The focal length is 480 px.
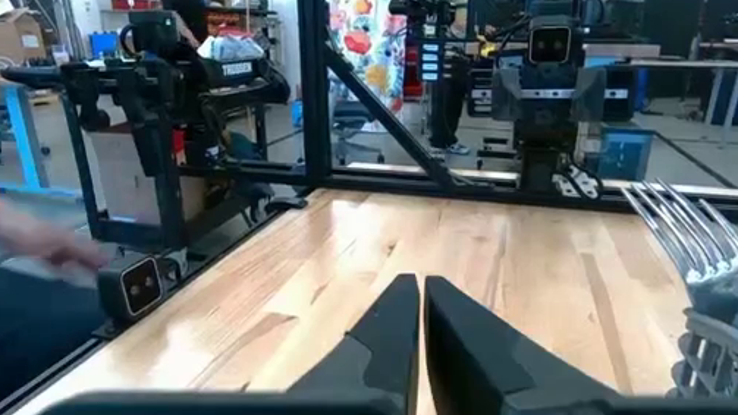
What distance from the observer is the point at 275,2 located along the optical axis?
4651 millimetres

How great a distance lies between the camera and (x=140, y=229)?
2.00m

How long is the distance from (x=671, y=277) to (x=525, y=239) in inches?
6.37

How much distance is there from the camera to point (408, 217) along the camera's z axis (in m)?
0.67

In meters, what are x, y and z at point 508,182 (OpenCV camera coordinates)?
(0.222, -0.040, 0.756)

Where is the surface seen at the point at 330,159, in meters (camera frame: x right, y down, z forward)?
(-0.064, -0.082, 0.810)

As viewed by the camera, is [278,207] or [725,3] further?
[725,3]

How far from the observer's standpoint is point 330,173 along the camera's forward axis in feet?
2.70

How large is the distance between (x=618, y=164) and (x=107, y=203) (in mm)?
2432

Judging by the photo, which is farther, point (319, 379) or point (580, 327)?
point (580, 327)

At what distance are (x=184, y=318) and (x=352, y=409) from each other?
43.5cm

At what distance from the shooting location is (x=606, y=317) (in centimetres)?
42.8

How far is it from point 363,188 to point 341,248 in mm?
233

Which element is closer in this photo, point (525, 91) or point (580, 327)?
point (580, 327)

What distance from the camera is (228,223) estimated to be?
2383 millimetres

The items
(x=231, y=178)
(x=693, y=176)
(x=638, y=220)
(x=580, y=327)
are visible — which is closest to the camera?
(x=580, y=327)

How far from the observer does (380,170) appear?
2.741 ft

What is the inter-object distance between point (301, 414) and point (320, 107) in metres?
0.76

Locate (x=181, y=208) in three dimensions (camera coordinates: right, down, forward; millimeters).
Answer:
(-750, 6, 1914)

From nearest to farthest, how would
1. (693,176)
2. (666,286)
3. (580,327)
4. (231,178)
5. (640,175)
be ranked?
(580,327) → (666,286) → (231,178) → (640,175) → (693,176)

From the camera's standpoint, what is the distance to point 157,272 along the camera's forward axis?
1.476 feet

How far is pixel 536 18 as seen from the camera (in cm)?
54.5

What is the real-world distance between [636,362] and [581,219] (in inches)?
12.68
